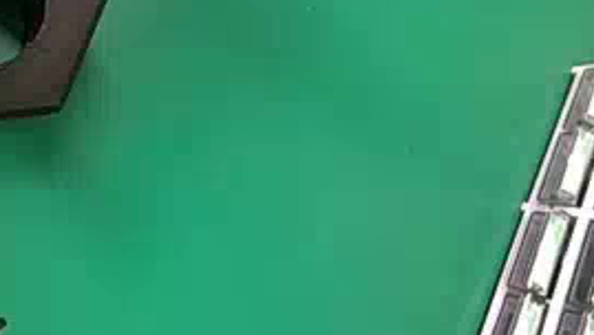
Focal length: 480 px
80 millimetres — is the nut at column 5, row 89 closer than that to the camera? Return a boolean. False
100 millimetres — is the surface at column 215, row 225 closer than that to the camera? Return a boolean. False
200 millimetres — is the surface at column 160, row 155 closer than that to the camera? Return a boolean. False
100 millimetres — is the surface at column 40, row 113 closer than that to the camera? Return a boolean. False
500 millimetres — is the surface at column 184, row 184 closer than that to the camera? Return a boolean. True
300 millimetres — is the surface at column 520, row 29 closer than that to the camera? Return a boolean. False
